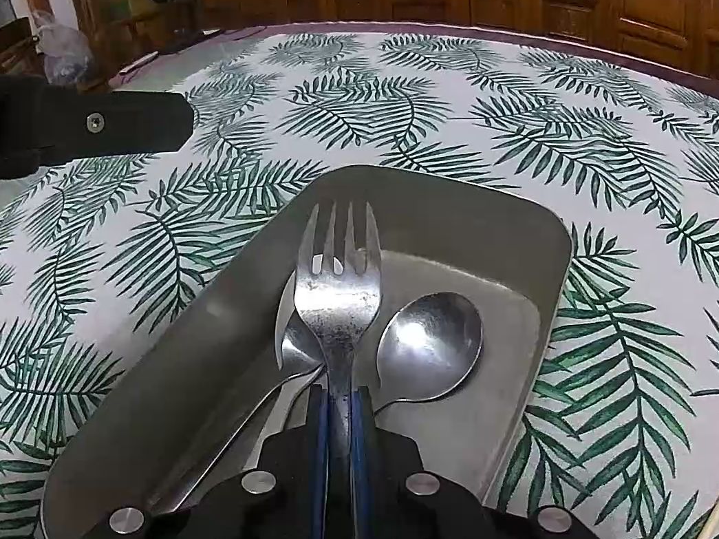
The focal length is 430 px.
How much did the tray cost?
I can't tell the tray's price from the photo.
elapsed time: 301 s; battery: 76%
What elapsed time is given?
The elapsed time given is 301 s.
Can I get the width of the metal spoon located at x=431, y=345? [centimetres]
4.4
How far away from the viewer does the metal spoon located at x=431, y=345 sit? [centimetres]
17.3
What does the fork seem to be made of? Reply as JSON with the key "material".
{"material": "metal"}
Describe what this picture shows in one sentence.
A gripper holds a fork above a grey tray with spoons in it, on a table covered with a leaf-patterned cloth.
